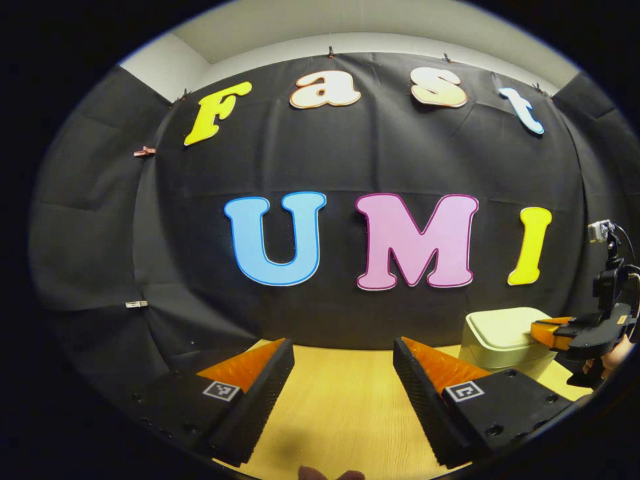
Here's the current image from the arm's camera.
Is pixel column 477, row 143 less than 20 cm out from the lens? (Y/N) N
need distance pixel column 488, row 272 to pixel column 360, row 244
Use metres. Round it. 0.42 m
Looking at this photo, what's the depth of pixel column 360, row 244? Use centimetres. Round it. 58 cm
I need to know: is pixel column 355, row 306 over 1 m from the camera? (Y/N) N
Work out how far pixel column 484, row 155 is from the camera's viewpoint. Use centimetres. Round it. 47 cm
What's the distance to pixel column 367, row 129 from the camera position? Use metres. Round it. 0.55 m
